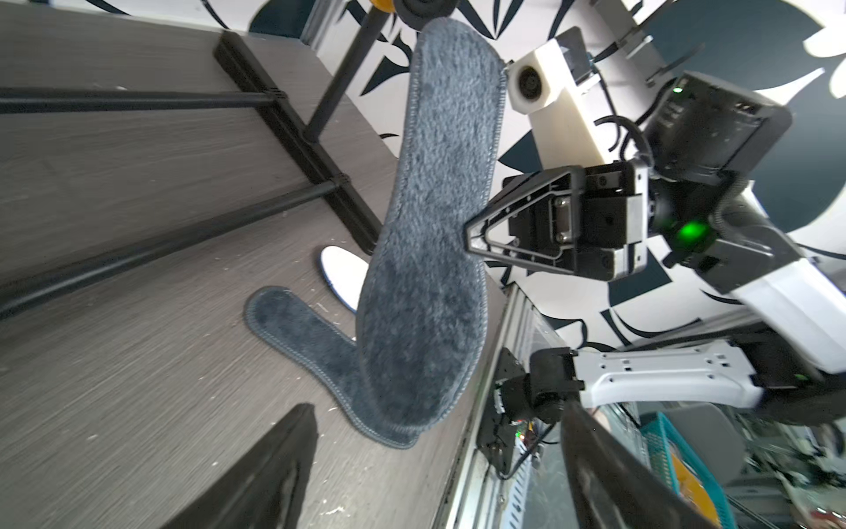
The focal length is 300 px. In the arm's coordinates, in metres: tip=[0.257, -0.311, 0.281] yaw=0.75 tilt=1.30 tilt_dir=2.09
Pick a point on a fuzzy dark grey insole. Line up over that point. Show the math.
Fuzzy dark grey insole: pixel (398, 377)
Going straight down, the gripper lands at: (230, 499)
Gap right in the image: about 0.038 m
Gap up in the image: about 0.048 m
Image right, in the arm's axes = (cos(yaw), sin(yaw)) = (cos(0.75), sin(0.75)) = (0.732, 0.682)
Image up, in the arm's axes = (-sin(yaw), cos(yaw)) = (-0.682, 0.732)
Move = gap right * image right + gap up * image up = 0.038 * (0.732, 0.682) + 0.048 * (-0.682, 0.732) = (-0.005, 0.061) m
Target = tip + move = (0.257, -0.311) + (-0.005, 0.061) = (0.252, -0.250) m
Distance to move = sqrt((-0.005)^2 + 0.061^2) = 0.061 m
Lined up before the move (within 0.02 m)? 0.061 >= 0.02, so no
